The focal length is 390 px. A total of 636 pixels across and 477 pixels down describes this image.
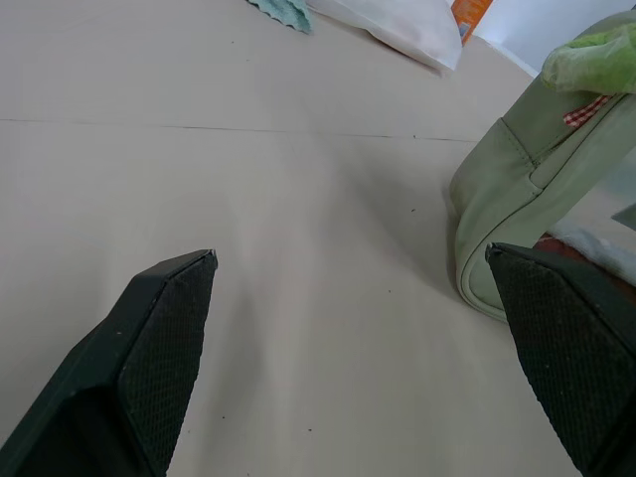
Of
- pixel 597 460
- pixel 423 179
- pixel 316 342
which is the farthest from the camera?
pixel 423 179

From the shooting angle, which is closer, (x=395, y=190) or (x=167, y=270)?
(x=167, y=270)

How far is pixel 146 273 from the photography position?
0.260 ft

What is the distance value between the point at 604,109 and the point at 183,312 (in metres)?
0.188

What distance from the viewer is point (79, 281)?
0.477 feet

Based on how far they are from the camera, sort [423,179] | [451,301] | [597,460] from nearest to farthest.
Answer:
1. [597,460]
2. [451,301]
3. [423,179]

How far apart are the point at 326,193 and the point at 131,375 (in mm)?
202

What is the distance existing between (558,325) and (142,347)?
75 mm

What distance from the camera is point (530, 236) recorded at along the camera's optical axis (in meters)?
0.200

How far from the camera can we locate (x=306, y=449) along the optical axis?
13.6cm

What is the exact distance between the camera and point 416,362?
18.3 centimetres

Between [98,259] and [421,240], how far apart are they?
18.6 cm

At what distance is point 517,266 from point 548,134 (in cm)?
14.0

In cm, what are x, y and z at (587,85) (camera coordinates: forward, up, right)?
(16.3, 6.6, 11.4)

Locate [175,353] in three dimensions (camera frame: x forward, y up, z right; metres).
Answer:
(0.073, -0.021, -0.027)

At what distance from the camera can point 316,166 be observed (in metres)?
0.269

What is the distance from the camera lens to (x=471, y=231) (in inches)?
8.70

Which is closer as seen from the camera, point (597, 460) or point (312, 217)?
point (597, 460)

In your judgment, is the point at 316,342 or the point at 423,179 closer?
the point at 316,342

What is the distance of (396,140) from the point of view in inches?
13.65

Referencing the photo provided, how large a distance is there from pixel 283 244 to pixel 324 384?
7.6cm

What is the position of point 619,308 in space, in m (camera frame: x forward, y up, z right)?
(0.066, -0.012, 0.052)

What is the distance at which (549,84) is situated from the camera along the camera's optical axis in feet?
0.594
